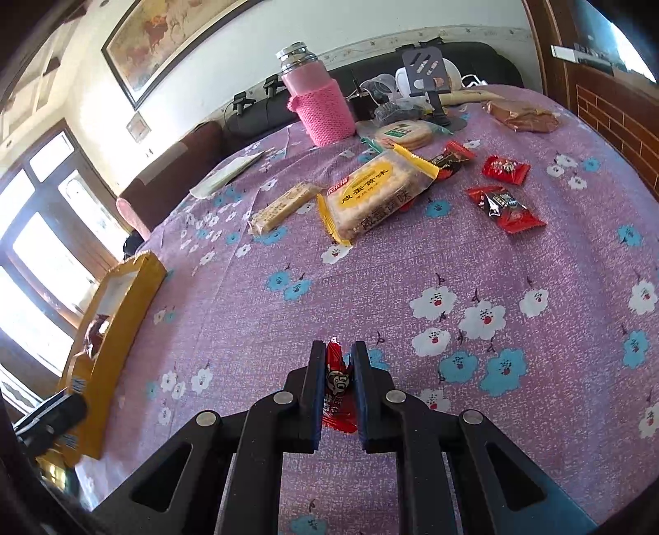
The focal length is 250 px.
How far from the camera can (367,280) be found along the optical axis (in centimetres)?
17.0

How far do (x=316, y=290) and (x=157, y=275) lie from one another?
0.276 meters

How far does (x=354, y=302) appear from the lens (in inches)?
6.45

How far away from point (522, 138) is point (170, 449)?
1.196ft

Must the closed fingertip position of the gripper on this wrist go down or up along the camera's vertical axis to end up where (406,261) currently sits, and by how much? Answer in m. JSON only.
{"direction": "up", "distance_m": 0.052}

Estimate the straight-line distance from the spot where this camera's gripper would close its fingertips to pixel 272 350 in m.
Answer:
0.057

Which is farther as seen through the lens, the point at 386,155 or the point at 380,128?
the point at 380,128

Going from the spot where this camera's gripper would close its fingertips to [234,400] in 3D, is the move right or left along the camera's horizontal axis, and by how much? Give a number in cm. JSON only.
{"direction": "left", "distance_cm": 7.1}

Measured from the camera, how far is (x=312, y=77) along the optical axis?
0.278 metres

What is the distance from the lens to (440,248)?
0.162 metres

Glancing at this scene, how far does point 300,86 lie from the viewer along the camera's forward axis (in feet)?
0.946

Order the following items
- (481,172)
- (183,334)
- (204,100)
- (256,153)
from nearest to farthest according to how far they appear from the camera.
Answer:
(481,172) → (183,334) → (256,153) → (204,100)

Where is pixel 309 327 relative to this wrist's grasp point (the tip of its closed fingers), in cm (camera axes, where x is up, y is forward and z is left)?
(0.7, 3.6, 1.9)

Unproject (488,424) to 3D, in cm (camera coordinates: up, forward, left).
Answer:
(-4.4, 6.0, -4.8)

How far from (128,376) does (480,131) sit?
0.522 m

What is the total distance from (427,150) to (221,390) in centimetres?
30.5

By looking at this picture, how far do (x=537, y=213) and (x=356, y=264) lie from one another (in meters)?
0.146

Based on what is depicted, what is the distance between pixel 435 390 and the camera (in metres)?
0.110

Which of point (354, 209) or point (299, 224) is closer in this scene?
point (354, 209)

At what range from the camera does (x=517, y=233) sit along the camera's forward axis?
0.459 feet

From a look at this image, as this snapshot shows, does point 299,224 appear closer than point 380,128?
Yes

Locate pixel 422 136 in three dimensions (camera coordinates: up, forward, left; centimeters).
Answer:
(17.7, 25.4, -10.3)

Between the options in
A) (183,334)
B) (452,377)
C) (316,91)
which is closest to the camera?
(452,377)

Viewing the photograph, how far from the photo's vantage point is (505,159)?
0.169 m

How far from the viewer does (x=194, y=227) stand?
1.261ft

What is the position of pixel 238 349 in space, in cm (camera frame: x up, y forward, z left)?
(-5.0, 17.7, 7.3)

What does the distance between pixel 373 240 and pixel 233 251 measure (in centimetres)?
16.2
